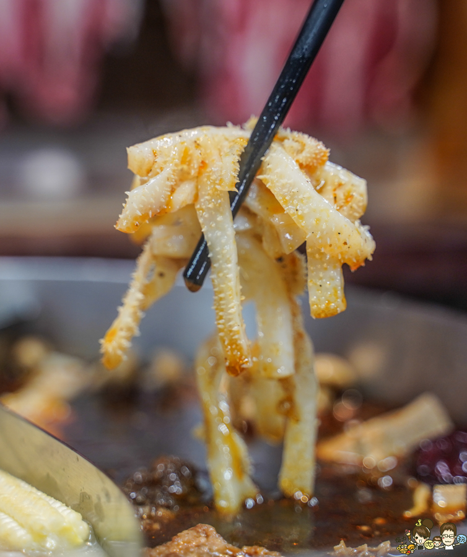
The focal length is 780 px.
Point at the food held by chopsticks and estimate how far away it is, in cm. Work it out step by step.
Position in the image: (241, 276)
Edge pixels: (231, 128), (284, 493)
Span in the image = sqrt((284 - 231)^2 + (493 - 128)^2) = 369 px
Physical span: about 8.8 cm
Depth = focal length * physical span / span in the image = 780 * 8.8 / 369 = 18.6 cm
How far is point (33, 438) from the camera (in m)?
0.179
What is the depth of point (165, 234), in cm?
19.2
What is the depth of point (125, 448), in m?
0.236
